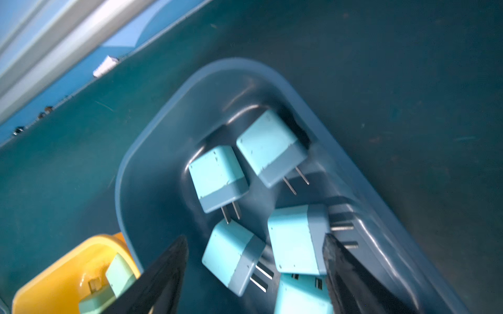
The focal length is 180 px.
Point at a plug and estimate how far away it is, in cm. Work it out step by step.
Position in the image: (273, 151)
Edge pixels: (255, 173), (298, 139)
Size in the image = sqrt((298 - 255)^2 + (173 - 139)^2) = 55 px
Real size: about 4.0 cm
Depth = focal length * real size / size in the image = 180 * 4.0 / 55 = 13.1 cm
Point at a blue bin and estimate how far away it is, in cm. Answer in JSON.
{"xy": [145, 198], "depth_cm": 15.6}
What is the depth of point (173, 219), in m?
0.169
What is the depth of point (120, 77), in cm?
22.3
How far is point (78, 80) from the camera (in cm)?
25.5
